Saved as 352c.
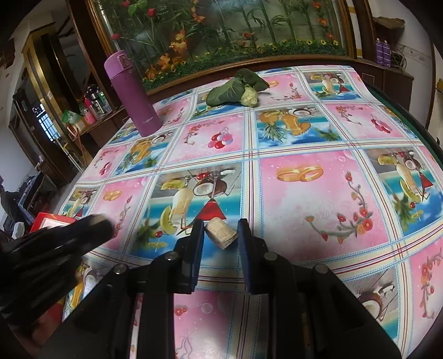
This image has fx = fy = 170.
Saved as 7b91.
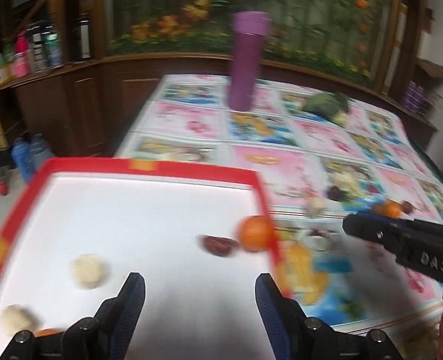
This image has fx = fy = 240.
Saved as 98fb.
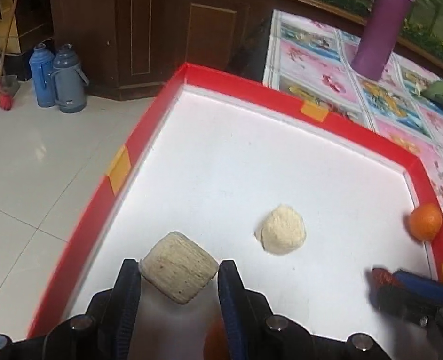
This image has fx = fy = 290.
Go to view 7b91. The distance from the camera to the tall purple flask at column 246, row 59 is 17 in.
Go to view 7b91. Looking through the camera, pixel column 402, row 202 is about 13 in away.
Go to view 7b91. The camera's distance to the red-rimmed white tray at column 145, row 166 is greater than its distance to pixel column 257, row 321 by 4 in.
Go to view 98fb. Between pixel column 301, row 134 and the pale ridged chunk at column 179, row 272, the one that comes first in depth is the pale ridged chunk at column 179, row 272.
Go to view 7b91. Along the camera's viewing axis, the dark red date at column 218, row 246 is 8 in out.
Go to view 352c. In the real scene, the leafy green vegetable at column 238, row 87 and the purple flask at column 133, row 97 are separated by 9 in, point to point.
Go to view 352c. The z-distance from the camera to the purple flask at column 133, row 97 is 12 in.
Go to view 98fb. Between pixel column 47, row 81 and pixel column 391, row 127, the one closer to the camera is pixel column 391, row 127.
